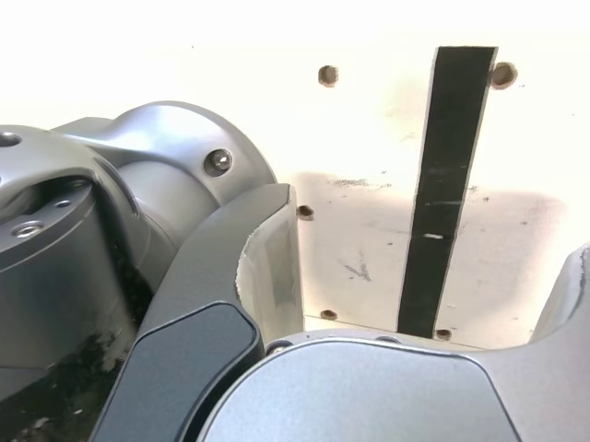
<question>open gripper how much for the narrow straight black strip seen at (444,194)? (Unit: cm) Return JSON.</question>
<answer>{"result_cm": 2.1}</answer>
